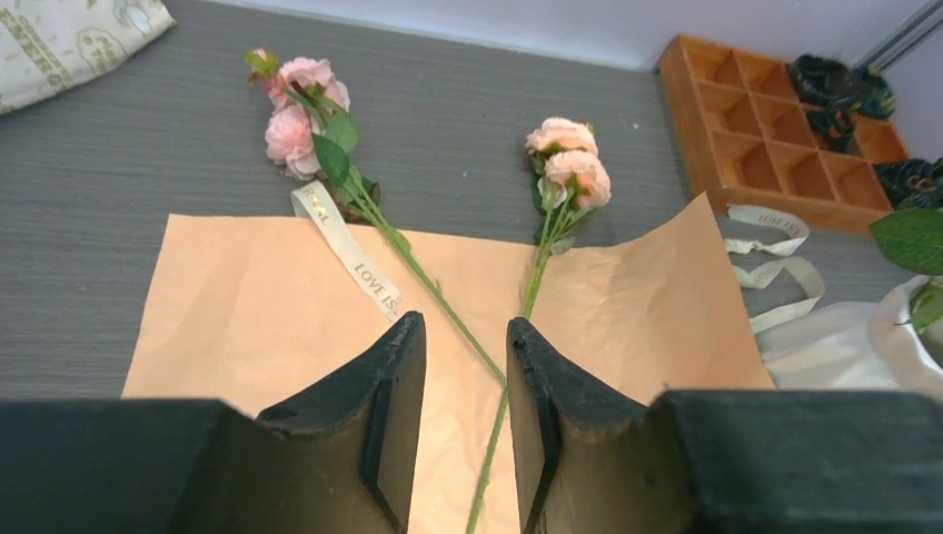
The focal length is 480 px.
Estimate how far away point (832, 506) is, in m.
0.03
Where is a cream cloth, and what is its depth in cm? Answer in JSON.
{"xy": [70, 39], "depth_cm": 42.2}
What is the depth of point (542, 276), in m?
0.47
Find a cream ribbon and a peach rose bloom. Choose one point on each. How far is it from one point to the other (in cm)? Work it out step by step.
Cream ribbon: at (313, 203), depth ≈ 42.4 cm
Peach rose bloom: at (564, 132), depth ≈ 50.9 cm
Difference in the image plane ≈ 25.4 cm
Depth difference = 50.9 − 42.4 = 8.5 cm
Total distance = √(difference in the image plane² + depth difference²) = √(25.4² + 8.5²) = 26.8 cm
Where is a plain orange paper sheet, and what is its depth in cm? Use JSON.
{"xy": [260, 314], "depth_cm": 39.5}
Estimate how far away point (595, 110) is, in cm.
62.0
